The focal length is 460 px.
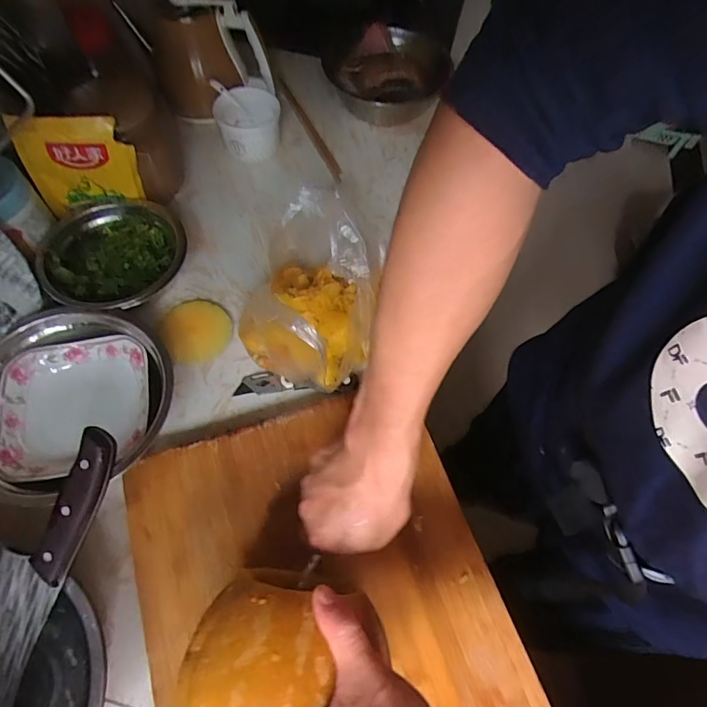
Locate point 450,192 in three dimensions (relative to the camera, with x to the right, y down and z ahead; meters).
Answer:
(0.050, -0.084, 0.240)

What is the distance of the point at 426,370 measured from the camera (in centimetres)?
29.1

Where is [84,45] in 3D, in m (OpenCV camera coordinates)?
(-0.331, -0.379, 0.568)

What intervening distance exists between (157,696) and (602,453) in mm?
402

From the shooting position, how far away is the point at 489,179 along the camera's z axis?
0.752ft

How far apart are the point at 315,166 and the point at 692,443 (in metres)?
0.624

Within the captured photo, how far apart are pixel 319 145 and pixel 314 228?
25.3cm

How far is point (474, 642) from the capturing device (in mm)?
421

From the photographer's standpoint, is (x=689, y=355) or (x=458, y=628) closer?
(x=689, y=355)

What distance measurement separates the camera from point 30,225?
53.0cm

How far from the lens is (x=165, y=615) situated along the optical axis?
40.9cm

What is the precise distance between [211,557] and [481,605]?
25.8cm

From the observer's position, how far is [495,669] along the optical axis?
41.3cm

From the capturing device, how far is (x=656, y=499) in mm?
271

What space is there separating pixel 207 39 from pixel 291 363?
506 mm

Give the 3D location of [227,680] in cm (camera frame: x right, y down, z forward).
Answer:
(-7.6, 19.7, 27.8)

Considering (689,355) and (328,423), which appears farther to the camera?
(328,423)

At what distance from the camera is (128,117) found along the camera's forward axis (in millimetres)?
626

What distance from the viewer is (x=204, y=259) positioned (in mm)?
627

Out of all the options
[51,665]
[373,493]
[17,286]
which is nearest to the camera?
[373,493]

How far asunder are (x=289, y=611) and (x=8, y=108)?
58.3 cm

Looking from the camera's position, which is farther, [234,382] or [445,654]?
[234,382]

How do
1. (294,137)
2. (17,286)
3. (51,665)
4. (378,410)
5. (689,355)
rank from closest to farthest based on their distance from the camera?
(689,355) < (378,410) < (51,665) < (17,286) < (294,137)
